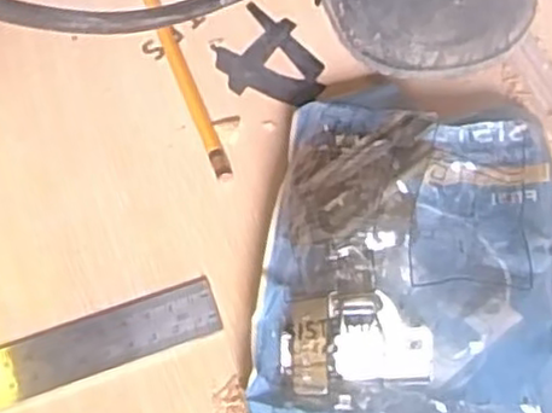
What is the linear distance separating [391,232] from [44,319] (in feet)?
0.51

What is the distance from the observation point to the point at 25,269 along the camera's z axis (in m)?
0.37

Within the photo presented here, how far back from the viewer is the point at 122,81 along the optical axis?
16.44 inches

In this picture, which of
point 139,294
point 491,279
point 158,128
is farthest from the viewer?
point 158,128

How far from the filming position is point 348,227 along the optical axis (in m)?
0.33

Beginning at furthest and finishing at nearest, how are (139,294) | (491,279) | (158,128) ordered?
(158,128) → (139,294) → (491,279)

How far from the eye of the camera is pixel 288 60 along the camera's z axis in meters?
0.42

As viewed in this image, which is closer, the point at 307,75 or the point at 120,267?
the point at 120,267

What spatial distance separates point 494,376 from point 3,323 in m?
0.21

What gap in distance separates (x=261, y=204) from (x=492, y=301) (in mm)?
116

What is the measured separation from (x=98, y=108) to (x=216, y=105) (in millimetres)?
57

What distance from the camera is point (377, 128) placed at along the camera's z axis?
0.36 metres

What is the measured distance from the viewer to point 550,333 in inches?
12.11

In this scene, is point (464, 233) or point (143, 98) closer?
point (464, 233)

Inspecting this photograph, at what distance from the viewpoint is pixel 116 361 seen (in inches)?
13.85

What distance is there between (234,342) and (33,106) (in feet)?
0.51

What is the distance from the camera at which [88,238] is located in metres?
0.38

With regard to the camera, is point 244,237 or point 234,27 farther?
point 234,27

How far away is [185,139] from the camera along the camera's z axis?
40.1cm

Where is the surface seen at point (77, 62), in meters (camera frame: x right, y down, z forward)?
(-0.098, -0.072, 0.420)

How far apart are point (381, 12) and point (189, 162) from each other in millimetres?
115

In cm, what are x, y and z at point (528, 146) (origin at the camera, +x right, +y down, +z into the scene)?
(11.1, -2.6, 35.2)

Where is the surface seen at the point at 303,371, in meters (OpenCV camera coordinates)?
(0.011, 0.065, 0.325)
